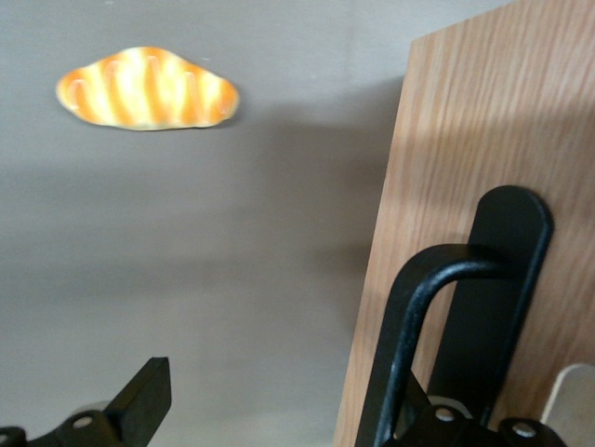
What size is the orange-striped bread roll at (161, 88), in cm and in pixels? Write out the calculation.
True size ≈ 13.6 cm
Edges: (56, 88), (235, 88)
Size in pixels = 235 - 56 = 179 px
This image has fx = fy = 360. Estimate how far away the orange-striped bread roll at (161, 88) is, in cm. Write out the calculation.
Depth = focal length * true size / size in pixels = 360 * 13.6 / 179 = 27.4 cm
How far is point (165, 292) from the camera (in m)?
0.368
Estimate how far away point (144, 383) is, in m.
0.125
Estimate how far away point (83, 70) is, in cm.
27.4
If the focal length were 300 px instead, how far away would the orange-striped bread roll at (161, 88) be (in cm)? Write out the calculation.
Depth = focal length * true size / size in pixels = 300 * 13.6 / 179 = 22.8 cm
